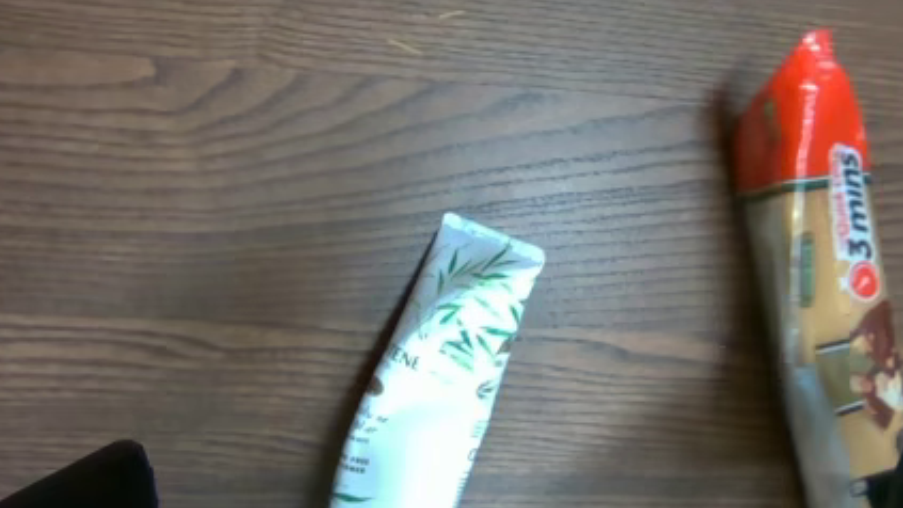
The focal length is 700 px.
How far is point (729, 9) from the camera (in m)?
0.372
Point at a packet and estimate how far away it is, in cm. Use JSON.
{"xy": [799, 127], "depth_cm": 30.1}
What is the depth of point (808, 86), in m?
0.300
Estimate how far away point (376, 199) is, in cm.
33.6
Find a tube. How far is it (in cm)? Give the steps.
Position in the image: (419, 425)
Opposite edges: (358, 408), (474, 451)
Size in pixels = √((474 - 358)² + (451 - 408)²) = 124 px
Physical size ≈ 5.4 cm
Depth = focal length × physical size / size in pixels = 700 × 5.4 / 124 = 30.5 cm
